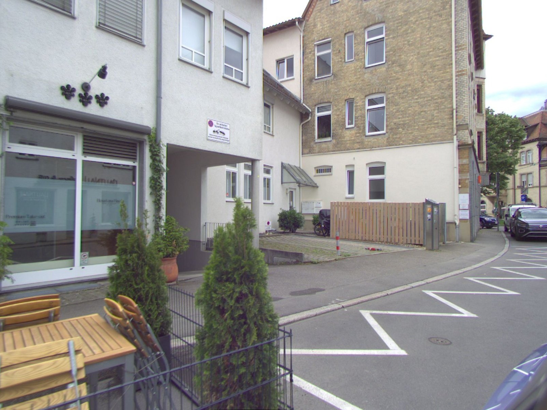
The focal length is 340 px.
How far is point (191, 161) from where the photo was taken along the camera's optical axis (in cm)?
1166

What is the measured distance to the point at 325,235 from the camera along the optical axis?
14987 millimetres

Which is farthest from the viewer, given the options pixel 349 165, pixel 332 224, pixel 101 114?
pixel 349 165

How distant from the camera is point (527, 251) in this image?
1233 centimetres

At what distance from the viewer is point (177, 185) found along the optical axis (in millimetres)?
12229

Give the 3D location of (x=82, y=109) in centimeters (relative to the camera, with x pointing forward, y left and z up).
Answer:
(608, 355, 172)

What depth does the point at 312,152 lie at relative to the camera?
62.0 feet

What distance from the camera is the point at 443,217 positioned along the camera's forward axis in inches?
538

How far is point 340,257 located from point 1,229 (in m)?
7.47

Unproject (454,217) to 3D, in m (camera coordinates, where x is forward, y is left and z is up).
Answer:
(15.42, -7.92, -0.53)

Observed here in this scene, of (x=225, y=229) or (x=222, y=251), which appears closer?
(x=222, y=251)

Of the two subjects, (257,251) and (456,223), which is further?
(456,223)

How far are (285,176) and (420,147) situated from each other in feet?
21.2

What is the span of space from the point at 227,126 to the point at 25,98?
462cm

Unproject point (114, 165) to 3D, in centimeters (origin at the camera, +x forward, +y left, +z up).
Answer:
(721, 347, 83)

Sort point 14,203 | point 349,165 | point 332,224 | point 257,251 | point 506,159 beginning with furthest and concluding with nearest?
point 506,159 → point 349,165 → point 332,224 → point 257,251 → point 14,203

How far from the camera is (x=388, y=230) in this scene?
13.5 metres

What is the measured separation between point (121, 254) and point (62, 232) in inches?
59.1

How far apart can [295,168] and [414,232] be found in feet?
22.5

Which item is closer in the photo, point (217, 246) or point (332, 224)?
point (217, 246)

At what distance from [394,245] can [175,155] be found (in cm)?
853

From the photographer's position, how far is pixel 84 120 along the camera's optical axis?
19.5 ft

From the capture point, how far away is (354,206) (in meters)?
14.2
